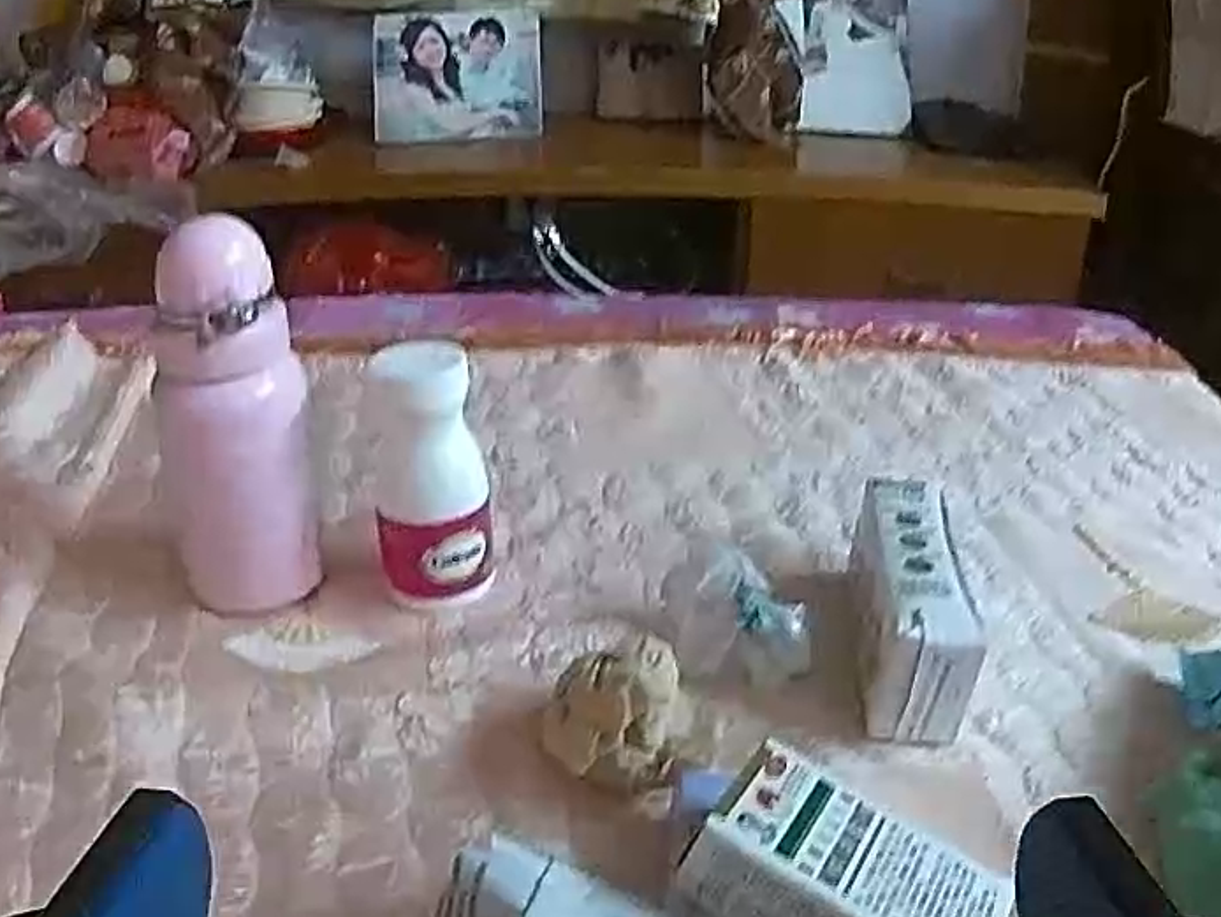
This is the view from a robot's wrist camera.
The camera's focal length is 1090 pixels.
**If I stand where the camera is, which way do I move my hand to go from the white Caltrate bottle at (437, 542) to the pink flask, left or right?**
left

**Which side of the pink flask, left or right from the camera's view, can a gripper come in from sideways with no risk of bumping the white Caltrate bottle at (437, 542)?**
left

